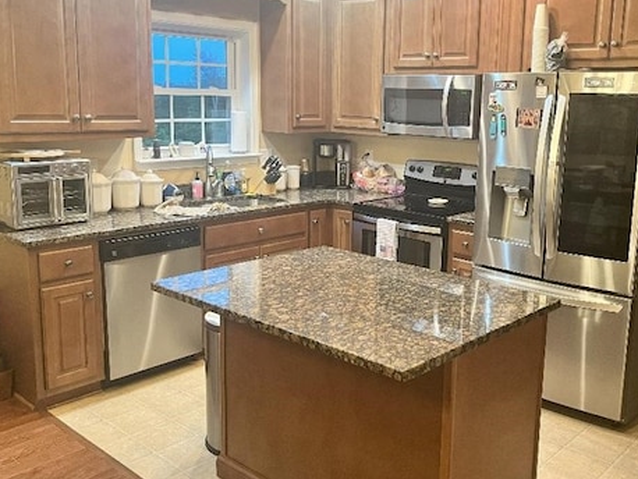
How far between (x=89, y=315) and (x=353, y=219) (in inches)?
68.6

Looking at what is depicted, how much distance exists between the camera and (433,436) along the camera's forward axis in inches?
81.6

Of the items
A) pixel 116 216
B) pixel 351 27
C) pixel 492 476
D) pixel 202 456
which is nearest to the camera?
pixel 492 476

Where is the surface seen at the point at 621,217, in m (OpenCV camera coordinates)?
(1.44, -0.10, 3.11)

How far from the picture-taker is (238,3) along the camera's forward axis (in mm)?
4668

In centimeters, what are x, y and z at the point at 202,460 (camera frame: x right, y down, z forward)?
(-51, 97, 305)

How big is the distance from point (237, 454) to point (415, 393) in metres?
1.02

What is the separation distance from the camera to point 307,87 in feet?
15.8

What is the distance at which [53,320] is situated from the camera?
345 cm

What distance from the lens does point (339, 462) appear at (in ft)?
7.79

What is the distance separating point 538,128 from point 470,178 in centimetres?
110

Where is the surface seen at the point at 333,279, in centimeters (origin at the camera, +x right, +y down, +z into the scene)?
(6, 15, 260)

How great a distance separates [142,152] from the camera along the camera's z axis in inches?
173

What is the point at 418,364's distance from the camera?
178 cm

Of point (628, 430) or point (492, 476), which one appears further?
point (628, 430)

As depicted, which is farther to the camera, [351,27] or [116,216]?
[351,27]

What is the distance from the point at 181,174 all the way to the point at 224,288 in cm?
227

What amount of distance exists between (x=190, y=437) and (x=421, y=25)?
9.31ft

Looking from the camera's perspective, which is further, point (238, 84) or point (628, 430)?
point (238, 84)

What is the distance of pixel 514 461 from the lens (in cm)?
241

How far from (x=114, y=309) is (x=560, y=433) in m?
2.36

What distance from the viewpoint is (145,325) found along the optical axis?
380 centimetres

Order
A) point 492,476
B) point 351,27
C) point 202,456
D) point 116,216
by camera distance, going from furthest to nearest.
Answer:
point 351,27 → point 116,216 → point 202,456 → point 492,476
